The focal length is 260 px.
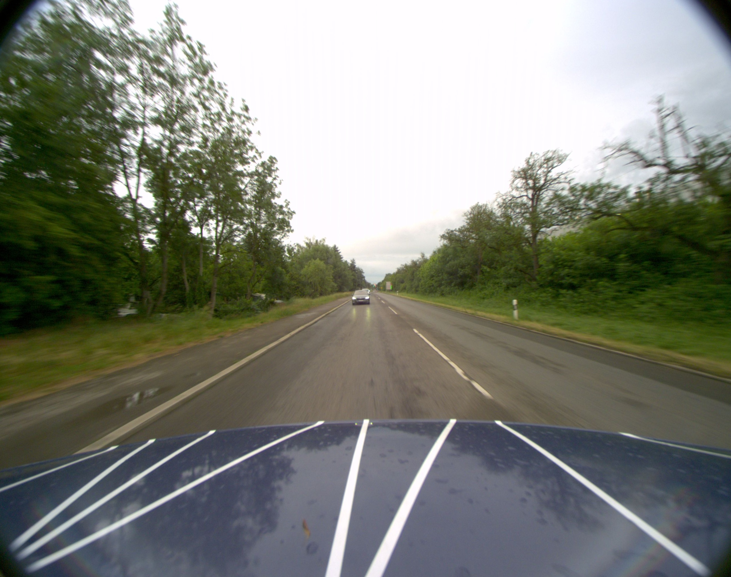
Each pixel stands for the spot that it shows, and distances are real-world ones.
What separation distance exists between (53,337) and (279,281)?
1542 cm

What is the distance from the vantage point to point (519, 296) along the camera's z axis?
62.8 ft

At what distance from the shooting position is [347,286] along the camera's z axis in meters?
61.3

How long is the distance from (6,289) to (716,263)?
2049cm

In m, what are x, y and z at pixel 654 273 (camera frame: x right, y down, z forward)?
(12.75, -0.76, 11.37)

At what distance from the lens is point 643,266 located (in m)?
11.3

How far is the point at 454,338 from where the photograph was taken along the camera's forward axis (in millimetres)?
8656

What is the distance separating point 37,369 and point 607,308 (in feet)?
57.4

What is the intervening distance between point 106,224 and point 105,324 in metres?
5.01

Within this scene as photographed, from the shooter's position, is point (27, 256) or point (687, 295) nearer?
point (27, 256)

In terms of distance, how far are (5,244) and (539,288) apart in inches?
894

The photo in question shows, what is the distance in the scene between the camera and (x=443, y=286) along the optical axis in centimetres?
3513

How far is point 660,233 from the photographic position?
9171mm

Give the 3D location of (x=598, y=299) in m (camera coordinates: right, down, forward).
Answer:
(10.33, 0.35, 11.45)

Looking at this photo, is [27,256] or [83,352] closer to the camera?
[27,256]

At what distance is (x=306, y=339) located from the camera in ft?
29.1

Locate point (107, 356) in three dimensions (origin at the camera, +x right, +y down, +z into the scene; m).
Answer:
(-5.67, 1.43, 5.61)

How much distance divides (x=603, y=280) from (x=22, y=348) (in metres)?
20.2

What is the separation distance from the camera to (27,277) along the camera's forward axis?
19.7ft

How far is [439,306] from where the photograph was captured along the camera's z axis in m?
22.2

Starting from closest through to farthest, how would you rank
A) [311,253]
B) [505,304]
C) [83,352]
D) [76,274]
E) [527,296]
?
[83,352]
[76,274]
[527,296]
[505,304]
[311,253]

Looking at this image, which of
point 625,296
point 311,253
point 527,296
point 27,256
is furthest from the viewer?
point 311,253

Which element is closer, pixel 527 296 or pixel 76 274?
pixel 76 274
